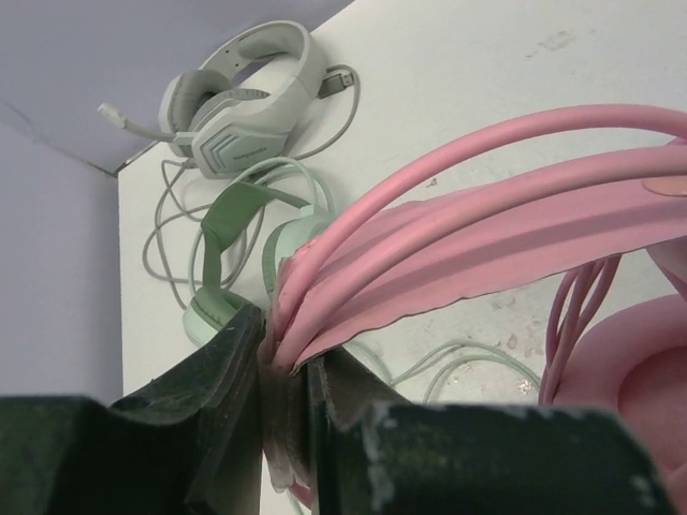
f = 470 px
Q: distance camera the spot at pixel [611, 339]
I need it in centimeters.
A: 17.9 centimeters.
Q: From where this photo was taken, how far away is the spot at pixel [24, 127]? I need it in centimeters.
A: 61.5 centimeters.
Q: Which is the more faraway one, the spot at pixel [669, 88] or the spot at pixel [224, 398]?
A: The spot at pixel [669, 88].
